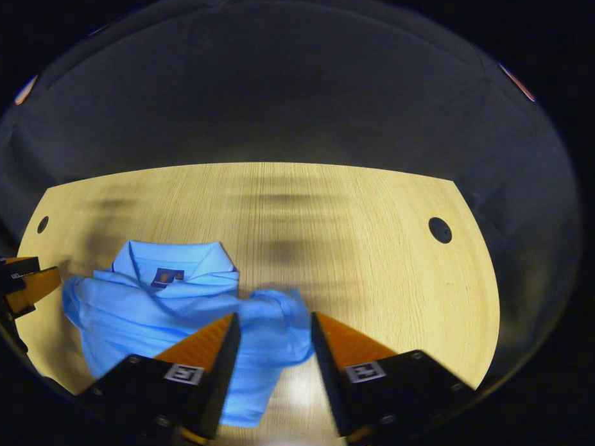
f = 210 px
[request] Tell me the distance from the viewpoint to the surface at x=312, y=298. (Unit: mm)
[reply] roughly 220 mm
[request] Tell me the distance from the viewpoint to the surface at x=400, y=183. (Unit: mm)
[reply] roughly 364 mm
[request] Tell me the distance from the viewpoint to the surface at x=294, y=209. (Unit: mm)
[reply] roughly 298 mm
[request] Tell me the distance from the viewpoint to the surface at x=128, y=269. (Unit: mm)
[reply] roughly 197 mm
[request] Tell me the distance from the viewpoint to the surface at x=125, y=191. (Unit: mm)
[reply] roughly 284 mm
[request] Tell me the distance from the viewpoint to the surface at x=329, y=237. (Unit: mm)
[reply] roughly 275 mm
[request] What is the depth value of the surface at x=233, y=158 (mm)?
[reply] roughly 333 mm
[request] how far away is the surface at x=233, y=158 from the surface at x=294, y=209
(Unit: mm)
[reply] roughly 154 mm
